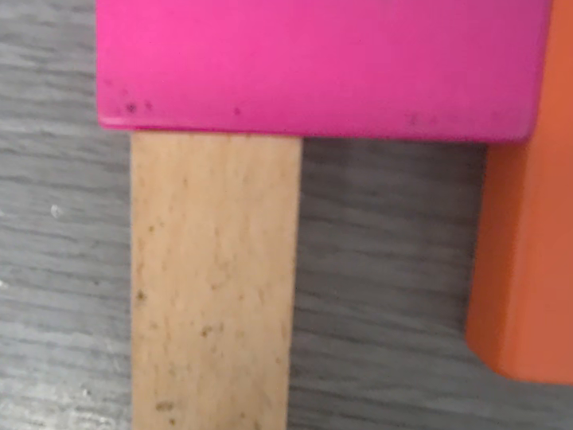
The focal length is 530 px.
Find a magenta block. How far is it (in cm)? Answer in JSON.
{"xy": [327, 13], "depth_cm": 7.0}
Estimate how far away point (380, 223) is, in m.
0.089
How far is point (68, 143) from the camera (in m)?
0.092
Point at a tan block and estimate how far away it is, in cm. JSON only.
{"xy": [212, 344], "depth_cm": 7.7}
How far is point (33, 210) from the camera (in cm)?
9.5
